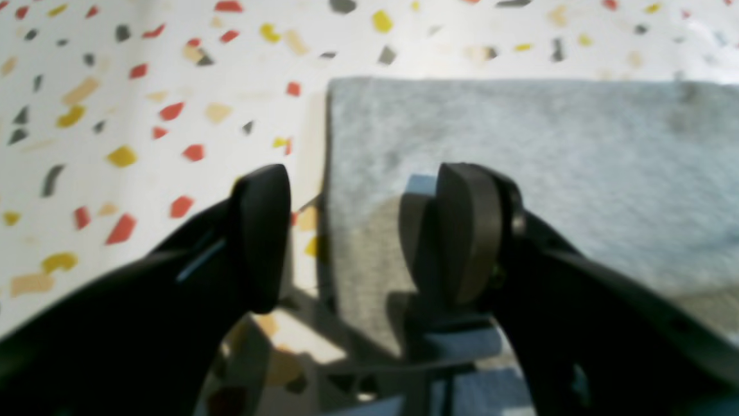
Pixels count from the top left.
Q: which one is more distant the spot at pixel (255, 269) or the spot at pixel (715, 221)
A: the spot at pixel (715, 221)
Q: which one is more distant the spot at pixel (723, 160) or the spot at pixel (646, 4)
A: the spot at pixel (646, 4)
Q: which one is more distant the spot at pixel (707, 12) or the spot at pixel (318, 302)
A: the spot at pixel (707, 12)
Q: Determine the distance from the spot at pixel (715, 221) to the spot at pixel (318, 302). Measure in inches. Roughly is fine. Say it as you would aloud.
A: six inches
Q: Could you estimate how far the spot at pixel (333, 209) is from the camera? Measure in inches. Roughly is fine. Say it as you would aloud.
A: five inches
